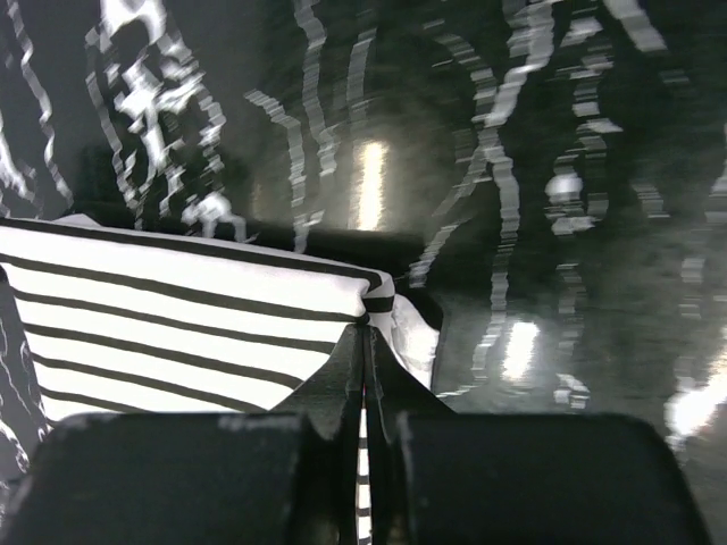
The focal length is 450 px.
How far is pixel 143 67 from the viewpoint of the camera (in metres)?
0.173

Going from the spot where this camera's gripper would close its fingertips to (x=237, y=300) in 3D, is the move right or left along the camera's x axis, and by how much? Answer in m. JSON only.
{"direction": "left", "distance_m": 0.053}

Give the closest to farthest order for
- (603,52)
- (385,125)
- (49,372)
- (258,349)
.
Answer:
(603,52) → (385,125) → (258,349) → (49,372)

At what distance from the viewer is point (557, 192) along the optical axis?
136 mm

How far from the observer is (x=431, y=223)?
155 millimetres

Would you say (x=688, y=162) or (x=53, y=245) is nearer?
(x=688, y=162)

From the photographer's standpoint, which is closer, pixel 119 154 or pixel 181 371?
pixel 119 154

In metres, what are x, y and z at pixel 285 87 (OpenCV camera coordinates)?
(-0.029, -0.067, 0.156)

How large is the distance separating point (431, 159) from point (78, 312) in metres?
0.192

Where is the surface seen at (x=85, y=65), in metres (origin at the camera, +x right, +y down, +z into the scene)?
(-0.118, -0.088, 0.183)

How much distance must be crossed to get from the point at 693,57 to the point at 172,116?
0.572 feet

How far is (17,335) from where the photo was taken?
281 millimetres

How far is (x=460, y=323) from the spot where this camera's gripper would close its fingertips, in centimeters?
3.9

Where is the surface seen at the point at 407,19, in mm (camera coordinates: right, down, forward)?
(12, -78, 134)

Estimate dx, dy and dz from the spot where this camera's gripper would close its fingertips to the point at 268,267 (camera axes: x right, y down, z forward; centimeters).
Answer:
(-3.7, -2.3, 2.5)

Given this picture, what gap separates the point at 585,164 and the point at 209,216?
14.4 centimetres

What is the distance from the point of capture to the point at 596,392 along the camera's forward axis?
0.509ft

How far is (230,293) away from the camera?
18.7 centimetres

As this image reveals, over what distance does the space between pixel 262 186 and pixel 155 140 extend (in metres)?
0.054

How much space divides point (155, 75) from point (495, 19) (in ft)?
0.423

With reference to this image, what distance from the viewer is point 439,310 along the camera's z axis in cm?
16.6

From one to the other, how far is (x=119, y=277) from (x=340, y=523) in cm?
18.1

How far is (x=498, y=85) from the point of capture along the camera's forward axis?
0.131 meters

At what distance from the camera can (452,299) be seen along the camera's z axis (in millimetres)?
162

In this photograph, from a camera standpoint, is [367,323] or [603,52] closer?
[603,52]

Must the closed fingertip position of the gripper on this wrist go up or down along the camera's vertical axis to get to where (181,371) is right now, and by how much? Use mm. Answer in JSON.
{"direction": "down", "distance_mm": 27}

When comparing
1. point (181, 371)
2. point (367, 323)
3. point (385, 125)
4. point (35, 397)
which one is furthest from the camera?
point (35, 397)
